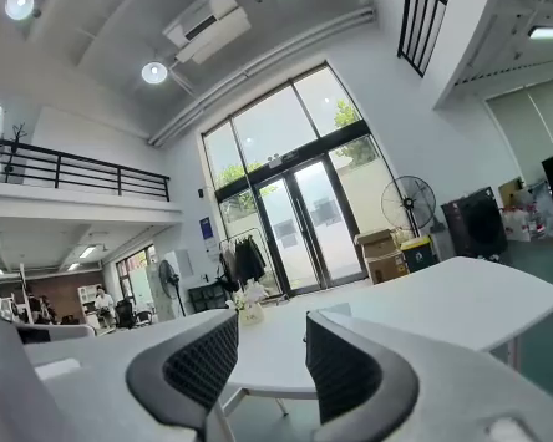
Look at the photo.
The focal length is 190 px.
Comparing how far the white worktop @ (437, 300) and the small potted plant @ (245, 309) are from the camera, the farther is the small potted plant.
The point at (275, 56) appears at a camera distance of 321 cm.
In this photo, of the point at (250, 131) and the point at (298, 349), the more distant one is the point at (250, 131).
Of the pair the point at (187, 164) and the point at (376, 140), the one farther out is the point at (187, 164).
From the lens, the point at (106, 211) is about 272 cm away.
